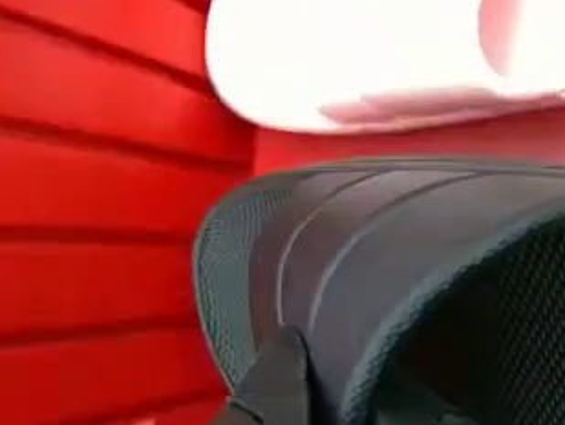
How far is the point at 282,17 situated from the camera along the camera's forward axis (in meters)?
0.205

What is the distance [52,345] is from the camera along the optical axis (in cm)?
19.3

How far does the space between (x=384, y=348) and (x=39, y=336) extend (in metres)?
0.148

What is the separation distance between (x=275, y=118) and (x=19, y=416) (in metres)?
0.132

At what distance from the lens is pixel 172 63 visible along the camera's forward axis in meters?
0.238

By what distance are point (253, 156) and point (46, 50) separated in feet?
0.319

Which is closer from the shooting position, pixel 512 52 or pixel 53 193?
pixel 512 52

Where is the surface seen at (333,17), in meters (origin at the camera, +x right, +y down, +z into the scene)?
(0.016, -0.060, 0.187)

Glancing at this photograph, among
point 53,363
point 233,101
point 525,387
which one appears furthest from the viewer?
point 233,101

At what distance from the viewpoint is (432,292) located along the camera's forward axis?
77 mm

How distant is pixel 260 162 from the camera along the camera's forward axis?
0.255 m

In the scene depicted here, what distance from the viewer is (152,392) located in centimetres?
22.3

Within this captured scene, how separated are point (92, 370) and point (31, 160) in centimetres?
7.5

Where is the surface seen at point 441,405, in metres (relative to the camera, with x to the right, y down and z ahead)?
(0.020, 0.024, 0.073)

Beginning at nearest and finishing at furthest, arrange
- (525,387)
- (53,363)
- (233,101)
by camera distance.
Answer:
(525,387) < (53,363) < (233,101)

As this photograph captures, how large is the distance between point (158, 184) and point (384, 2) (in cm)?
10.8

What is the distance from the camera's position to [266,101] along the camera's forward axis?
21.5cm

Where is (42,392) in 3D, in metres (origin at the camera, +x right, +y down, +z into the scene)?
(-0.079, 0.059, 0.189)

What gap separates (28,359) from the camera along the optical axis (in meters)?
0.185

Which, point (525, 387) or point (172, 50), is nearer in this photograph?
point (525, 387)

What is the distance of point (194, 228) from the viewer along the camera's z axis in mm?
245

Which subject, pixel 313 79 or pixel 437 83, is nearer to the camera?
pixel 437 83

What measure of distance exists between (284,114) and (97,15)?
0.074 metres
